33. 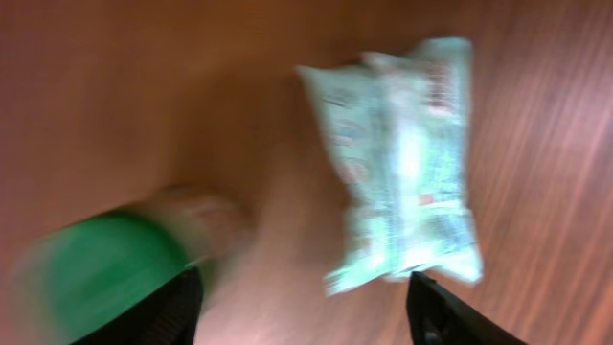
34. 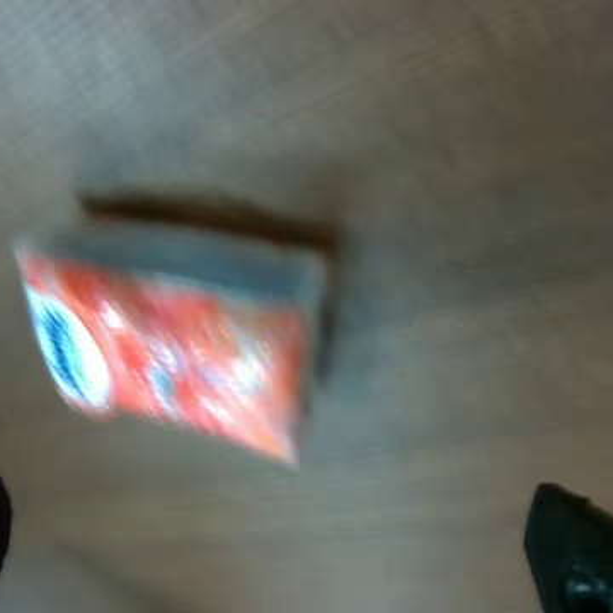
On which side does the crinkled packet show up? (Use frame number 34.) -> left
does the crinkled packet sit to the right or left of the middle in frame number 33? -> right
